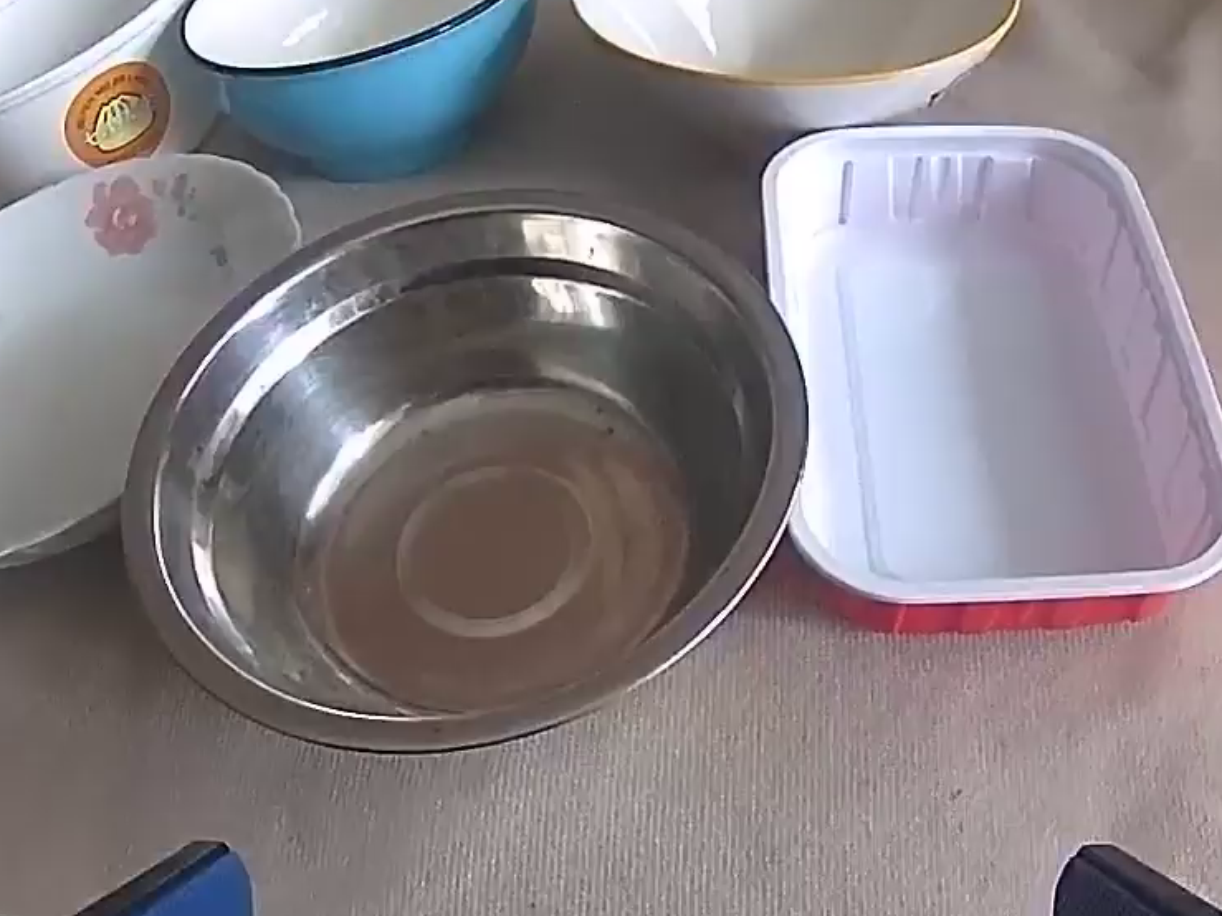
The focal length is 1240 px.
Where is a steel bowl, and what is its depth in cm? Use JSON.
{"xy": [472, 465], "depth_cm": 35.1}
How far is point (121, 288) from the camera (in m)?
0.417
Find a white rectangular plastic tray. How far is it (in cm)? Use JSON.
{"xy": [1014, 412], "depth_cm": 34.0}
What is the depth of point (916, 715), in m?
0.299
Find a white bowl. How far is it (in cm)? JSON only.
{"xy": [784, 9], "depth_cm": 43.6}
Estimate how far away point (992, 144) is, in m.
0.365
